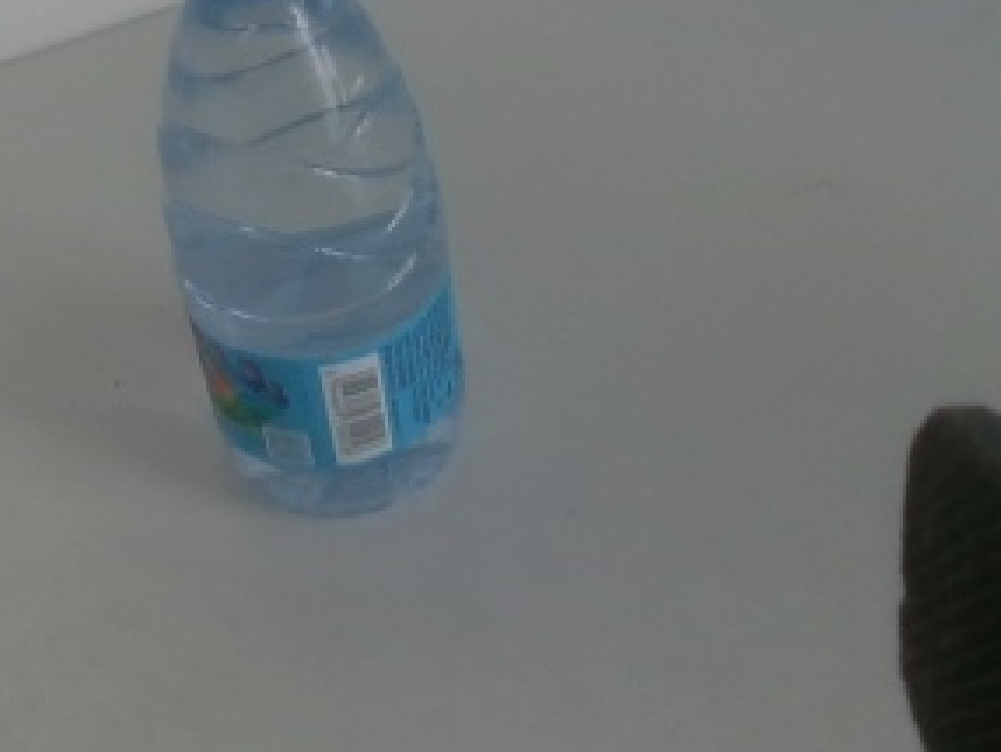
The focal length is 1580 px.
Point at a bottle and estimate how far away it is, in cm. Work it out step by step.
Pixel: (295, 162)
Endpoints: (165, 215), (428, 157)
Size in pixels = √((428 − 165)² + (215 − 157)²) = 269 px
Actual size ≈ 6.1 cm
Depth = focal length × actual size / size in pixels = 1580 × 6.1 / 269 = 35.8 cm
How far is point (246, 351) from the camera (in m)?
0.374
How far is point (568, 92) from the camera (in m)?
0.532
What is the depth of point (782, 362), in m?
0.424
